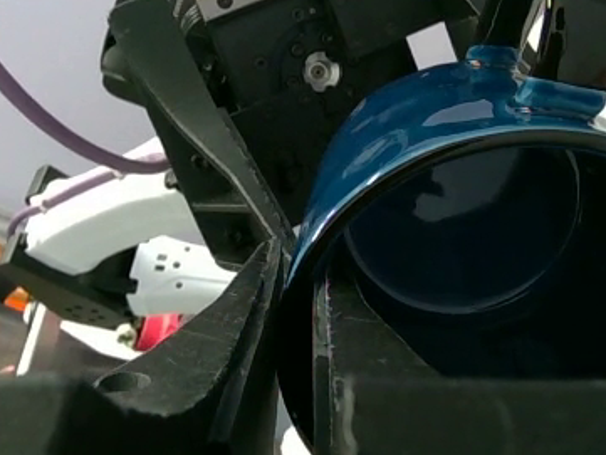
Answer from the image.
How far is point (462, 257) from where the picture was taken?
Approximately 19.3 cm.

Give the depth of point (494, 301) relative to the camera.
Approximately 19.5 cm.

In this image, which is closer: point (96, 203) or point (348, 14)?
Point (348, 14).

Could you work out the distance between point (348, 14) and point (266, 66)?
Approximately 3.8 cm.

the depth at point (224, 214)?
Approximately 24.6 cm.

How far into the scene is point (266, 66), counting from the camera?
Approximately 25.8 cm.

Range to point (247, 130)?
Approximately 25.0 cm.

